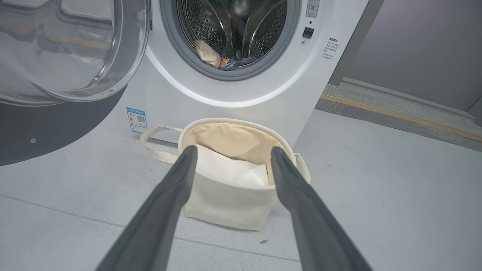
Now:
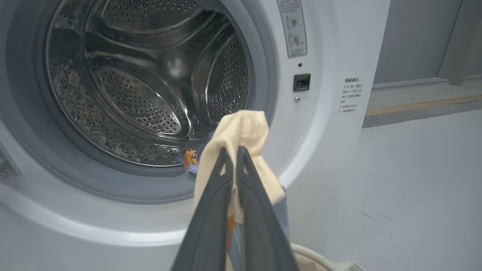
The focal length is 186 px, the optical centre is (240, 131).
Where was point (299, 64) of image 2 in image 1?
[310, 22]
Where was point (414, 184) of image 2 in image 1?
[378, 166]
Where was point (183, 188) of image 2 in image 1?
[225, 72]
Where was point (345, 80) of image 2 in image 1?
[330, 38]
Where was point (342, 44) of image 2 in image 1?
[334, 17]
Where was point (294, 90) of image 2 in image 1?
[303, 36]
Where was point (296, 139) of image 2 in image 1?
[294, 66]
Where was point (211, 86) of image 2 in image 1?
[259, 32]
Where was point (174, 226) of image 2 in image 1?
[211, 94]
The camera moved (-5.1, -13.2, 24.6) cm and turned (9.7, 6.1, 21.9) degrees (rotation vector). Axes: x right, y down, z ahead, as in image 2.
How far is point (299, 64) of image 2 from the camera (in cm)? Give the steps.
Match in image 1: (310, 22)
Lens distortion: small
Corrected for the turn = (310, 22) rotated by (-9.7, -6.1, -21.9) degrees = (249, 50)
Parallax in x = 249 − 299 = -50 px
Pixels from centre = 249 − 240 = 9 px
Depth = (focal length × move right − pixels from centre × move ahead) ÷ parallax = (186 × (-5.1) − 9 × 24.6) ÷ (-50) = (-948.6 − 221.4) ÷ (-50) = -1170 ÷ (-50) = 23.4 cm
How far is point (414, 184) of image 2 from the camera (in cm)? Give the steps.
Match in image 1: (378, 166)
Lens distortion: too large to triangulate
Depth by eye ≈ 69.3 cm
